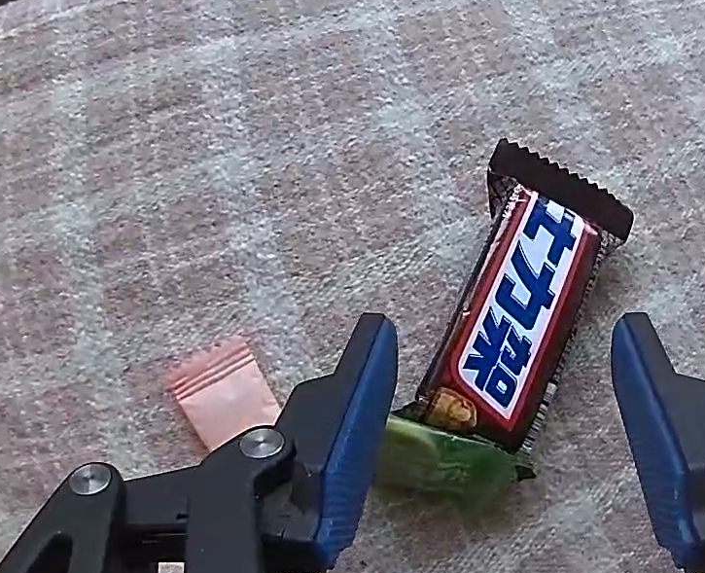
Let me know the depth of the checked pink cloth at 226,113. Answer in a sentence.

It's roughly 159 mm from the lens.

Could you check if pixel 144,344 is closer to the camera than 210 mm?

yep

The checked pink cloth at 226,113 to the pink sachet at 223,390, how far? Tell me briefly.

Best guess: 74 mm.

Identify the one closer to the camera: pixel 415,263 or the small green candy at 449,465. Answer in a sentence.

The small green candy at 449,465 is closer to the camera.

Measured from the camera, is pixel 682,41 farther than the chocolate bar at 517,307?

yep

Tell me how far into the scene the pink sachet at 223,390 sits, measured from the camera. Tell me briefly.

Close to 139 mm.

Does pixel 350,29 or pixel 37,351 sit farther from the camera? Answer in a sentence.

Pixel 350,29 is the farther one.

